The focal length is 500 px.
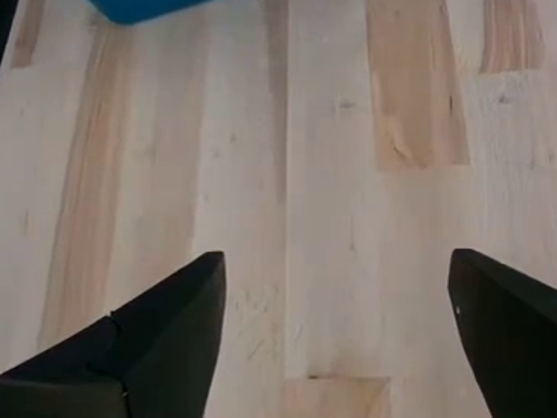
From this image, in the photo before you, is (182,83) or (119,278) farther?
(182,83)

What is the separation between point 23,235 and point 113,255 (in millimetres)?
57

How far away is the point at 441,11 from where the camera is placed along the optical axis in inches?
10.14

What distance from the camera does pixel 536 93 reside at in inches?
9.00

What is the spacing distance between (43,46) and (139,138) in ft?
0.353

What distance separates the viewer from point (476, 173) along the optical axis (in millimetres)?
222

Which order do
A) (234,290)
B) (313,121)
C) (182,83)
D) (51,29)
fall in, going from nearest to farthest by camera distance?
(234,290) < (313,121) < (182,83) < (51,29)

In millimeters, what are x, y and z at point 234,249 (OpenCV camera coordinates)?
(-21, 19, 238)

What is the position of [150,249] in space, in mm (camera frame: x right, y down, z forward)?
(-63, 20, 249)

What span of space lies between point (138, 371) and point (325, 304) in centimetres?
16.2

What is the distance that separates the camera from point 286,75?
0.873 feet

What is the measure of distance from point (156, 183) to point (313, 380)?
12.7 cm

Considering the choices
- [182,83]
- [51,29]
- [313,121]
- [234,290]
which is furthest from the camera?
[51,29]

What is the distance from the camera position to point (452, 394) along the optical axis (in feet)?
0.636

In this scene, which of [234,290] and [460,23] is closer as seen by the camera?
[234,290]

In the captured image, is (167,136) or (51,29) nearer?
(167,136)

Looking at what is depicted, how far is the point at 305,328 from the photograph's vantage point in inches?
8.52

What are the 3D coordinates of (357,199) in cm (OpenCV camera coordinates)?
(3.7, -0.5, 23.2)

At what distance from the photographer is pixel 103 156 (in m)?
0.276

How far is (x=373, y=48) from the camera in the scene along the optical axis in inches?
10.22

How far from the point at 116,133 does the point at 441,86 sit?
17.6 centimetres

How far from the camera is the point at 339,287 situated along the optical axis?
0.219 m

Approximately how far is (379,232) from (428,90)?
0.078m
